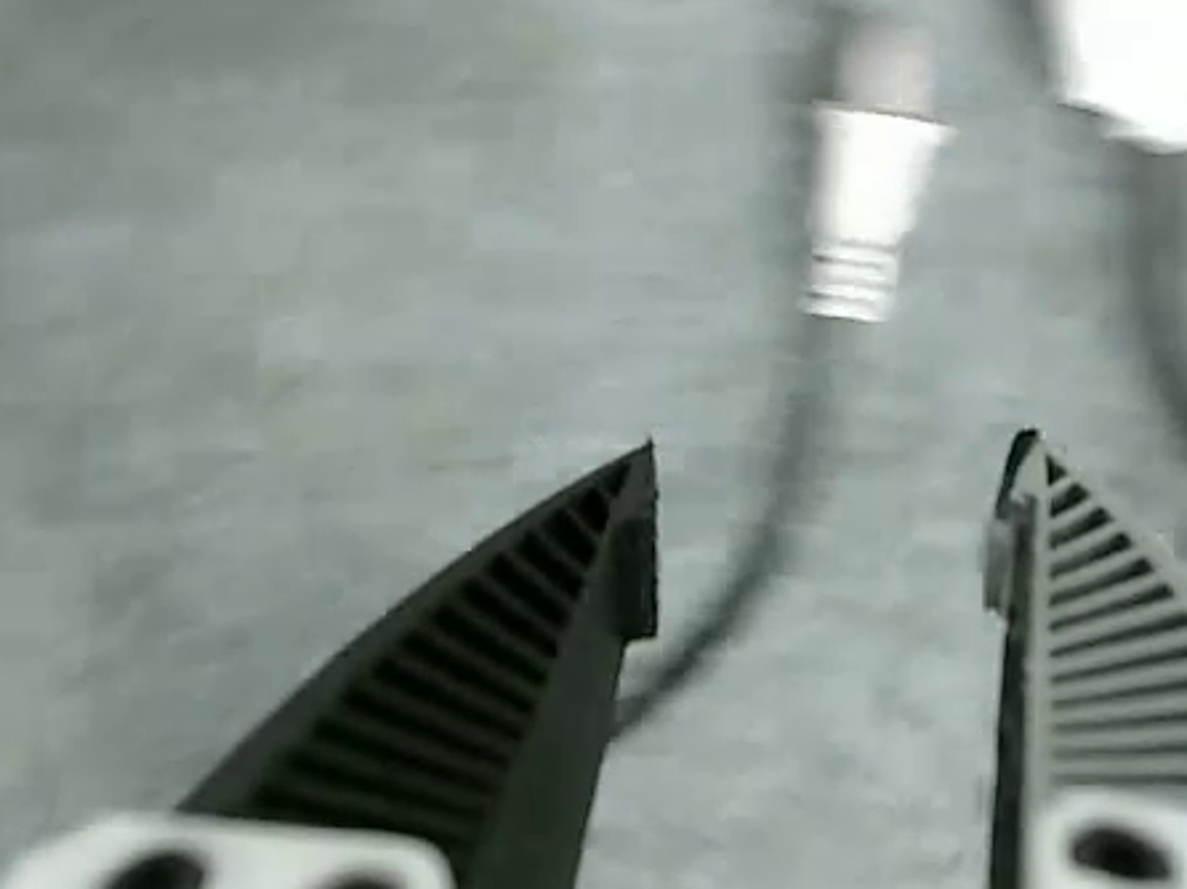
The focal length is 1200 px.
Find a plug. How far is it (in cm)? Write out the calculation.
Position in the image: (876, 137)
Edges: (816, 315), (914, 31)
Span in the image = √((914 - 816)² + (315 - 31)²) = 300 px
True span ≈ 5.5 cm
Depth = focal length × true span / span in the image = 1200 × 5.5 / 300 = 22.0 cm
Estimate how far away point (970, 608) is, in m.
0.23
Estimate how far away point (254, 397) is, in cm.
24.1
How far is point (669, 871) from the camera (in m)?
0.25
